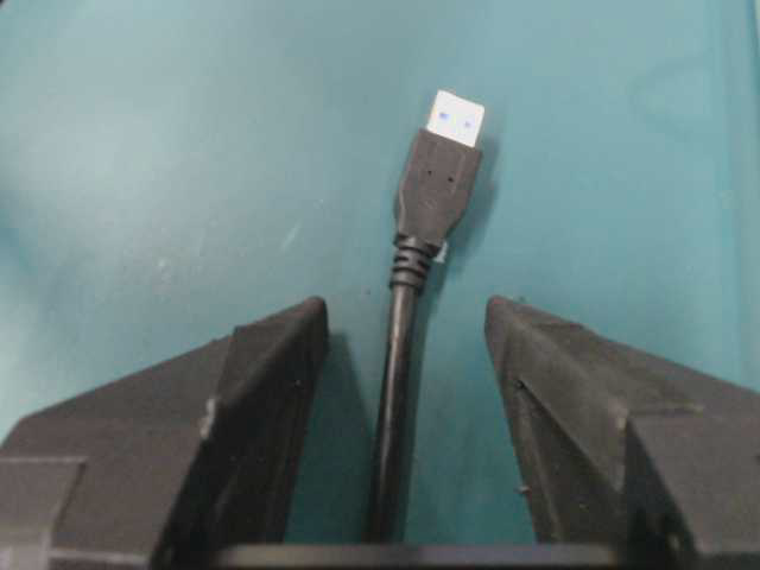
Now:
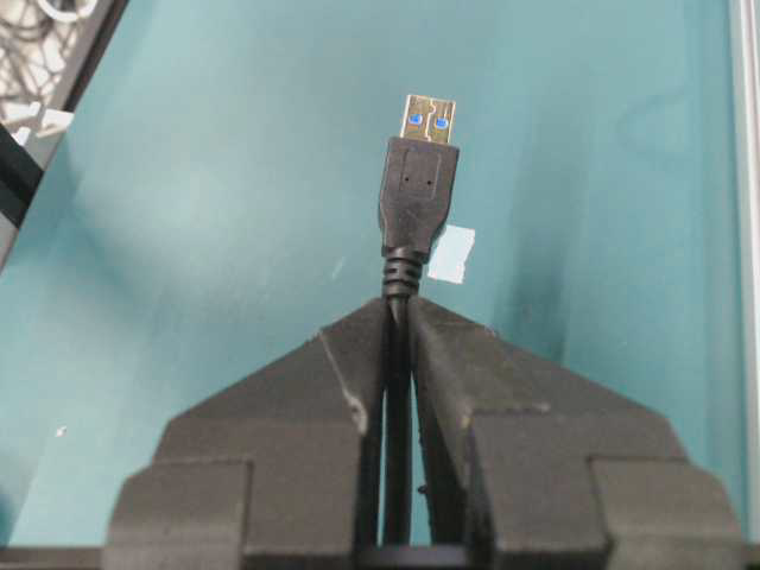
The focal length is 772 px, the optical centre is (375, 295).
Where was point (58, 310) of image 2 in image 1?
out of view
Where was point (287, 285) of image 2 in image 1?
[225, 255]
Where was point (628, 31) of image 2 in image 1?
out of view
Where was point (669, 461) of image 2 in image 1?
on the gripper
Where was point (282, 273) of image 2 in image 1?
[218, 240]
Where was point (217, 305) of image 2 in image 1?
[134, 275]
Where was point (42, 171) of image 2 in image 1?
out of view
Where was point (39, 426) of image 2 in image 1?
out of view
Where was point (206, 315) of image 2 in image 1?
[118, 286]
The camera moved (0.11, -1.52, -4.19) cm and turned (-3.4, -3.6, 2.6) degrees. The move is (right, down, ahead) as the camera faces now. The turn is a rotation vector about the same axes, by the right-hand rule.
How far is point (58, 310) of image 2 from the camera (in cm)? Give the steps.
Same point in image 1: out of view, so can't triangulate
Estimated depth ~ 21.6 cm
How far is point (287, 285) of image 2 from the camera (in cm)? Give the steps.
Same point in image 1: (225, 255)
Lens distortion: small
Without the rotation = (225, 255) rotated by (3.4, 3.6, -2.6) degrees = (272, 215)
Parallax in y = 215 - 285 = -70 px
Pixels from centre = 215 - 295 = -80 px
Depth = (focal length * move down - pixels from centre * move ahead) / parallax = (772 * (-1.52) - (-80) * (-4.19)) / (-70) = (-1173.44 - 335.2) / (-70) = -1508.64 / (-70) = 21.6 cm
